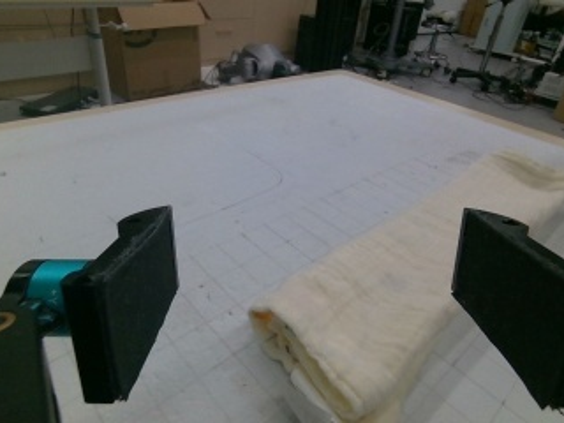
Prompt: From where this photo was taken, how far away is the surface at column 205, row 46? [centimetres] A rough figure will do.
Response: 287

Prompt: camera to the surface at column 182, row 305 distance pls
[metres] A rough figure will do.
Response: 0.21

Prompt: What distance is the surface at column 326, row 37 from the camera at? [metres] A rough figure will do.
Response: 1.62

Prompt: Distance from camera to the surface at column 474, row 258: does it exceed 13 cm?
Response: no

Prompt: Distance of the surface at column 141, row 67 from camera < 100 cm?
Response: no

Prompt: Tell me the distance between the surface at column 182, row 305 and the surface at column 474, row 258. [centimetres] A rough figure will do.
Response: 15

